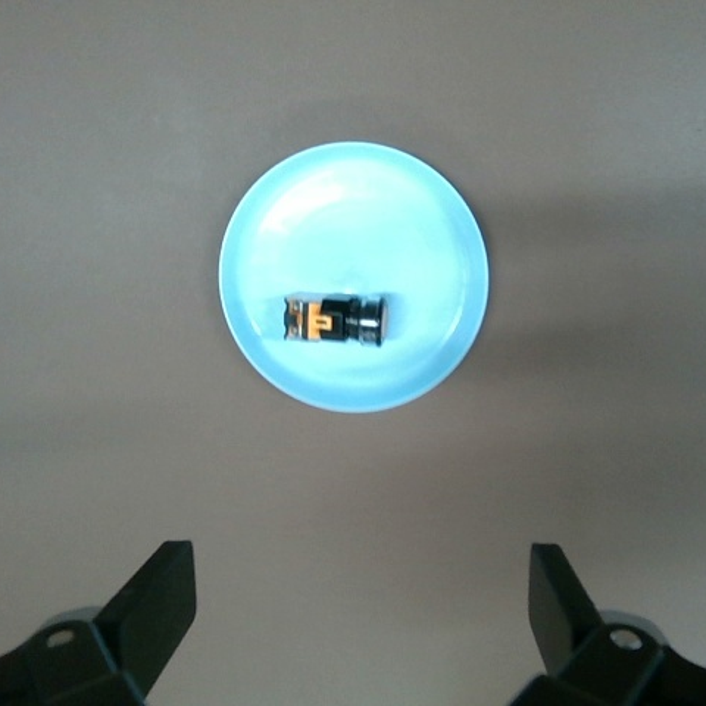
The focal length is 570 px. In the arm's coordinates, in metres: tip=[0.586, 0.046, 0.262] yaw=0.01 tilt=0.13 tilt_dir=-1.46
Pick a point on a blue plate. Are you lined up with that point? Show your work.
Blue plate: at (361, 219)
Going straight down, the gripper lands at: (378, 365)
Gap right in the picture ≈ -0.009 m
Gap up in the picture ≈ 0.104 m
Picture right, in the arm's axes = (cos(yaw), sin(yaw)) = (cos(0.01), sin(0.01)) = (1.000, 0.010)
Picture up, in the arm's axes = (-sin(yaw), cos(yaw)) = (-0.010, 1.000)
Move = gap right × picture right + gap up × picture up = -0.009 × (1.000, 0.010) + 0.104 × (-0.010, 1.000) = (-0.010, 0.104) m
Goal = tip + move = (0.586, 0.046) + (-0.010, 0.104) = (0.576, 0.150) m
Distance to move = √((-0.010)² + 0.104²) = 0.104 m
Lined up (within 0.02 m)? 0.104 ≥ 0.02, so no
